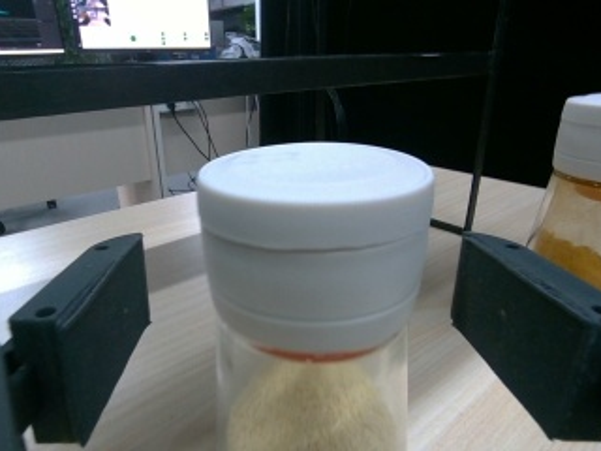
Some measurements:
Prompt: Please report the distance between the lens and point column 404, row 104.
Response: 1.25 meters.

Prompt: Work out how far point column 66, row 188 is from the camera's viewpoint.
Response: 1.38 meters.

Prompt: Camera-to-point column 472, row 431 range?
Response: 0.20 meters.

